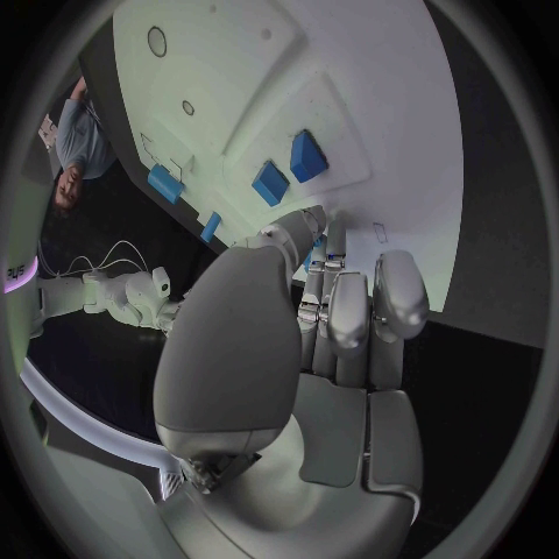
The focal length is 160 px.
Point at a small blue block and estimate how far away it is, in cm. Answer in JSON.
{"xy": [308, 160], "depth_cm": 7.6}
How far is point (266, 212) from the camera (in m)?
0.180
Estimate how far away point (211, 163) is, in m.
0.147
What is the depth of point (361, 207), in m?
0.104
